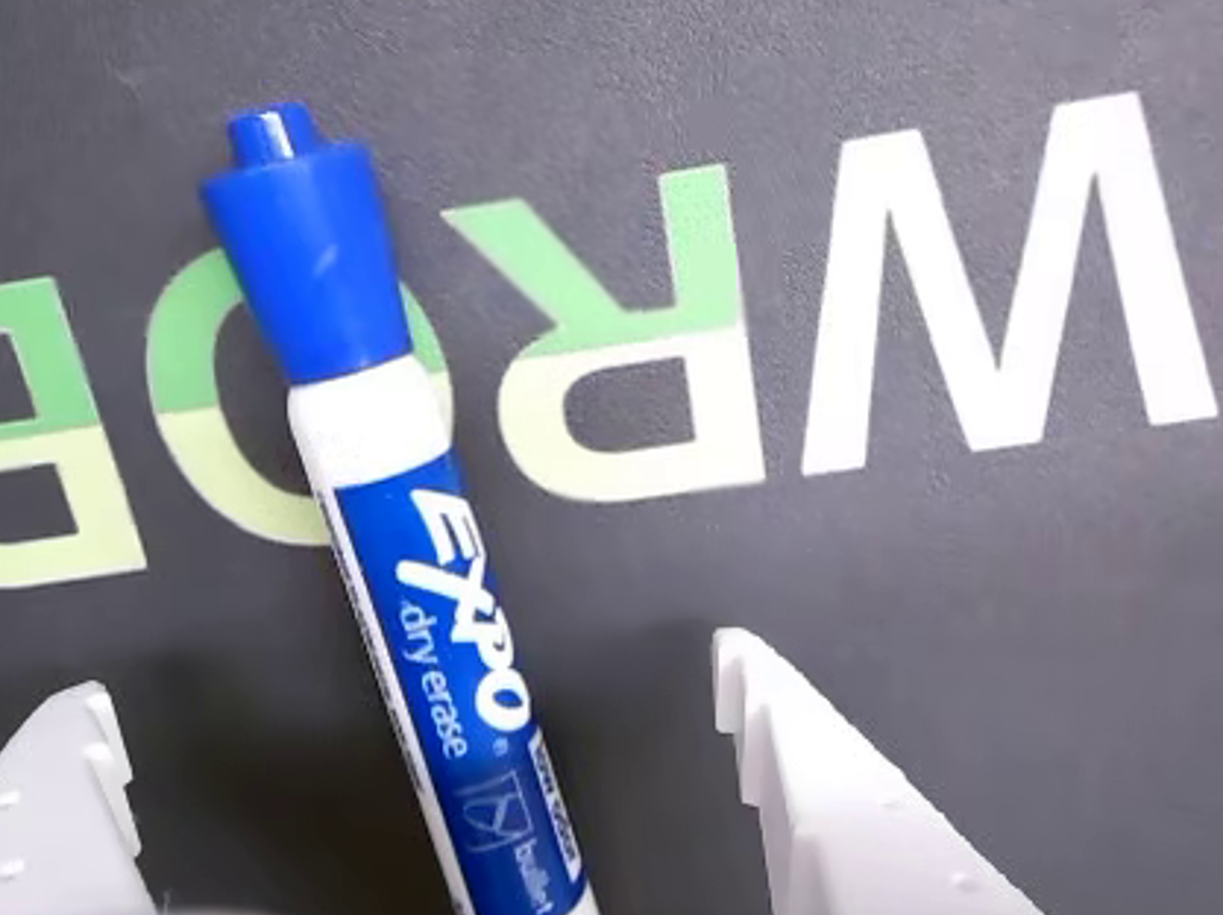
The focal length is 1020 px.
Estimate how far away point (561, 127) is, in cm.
11.8
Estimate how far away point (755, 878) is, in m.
0.15
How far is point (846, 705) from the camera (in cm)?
13.9
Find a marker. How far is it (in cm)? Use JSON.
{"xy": [423, 602], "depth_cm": 11.9}
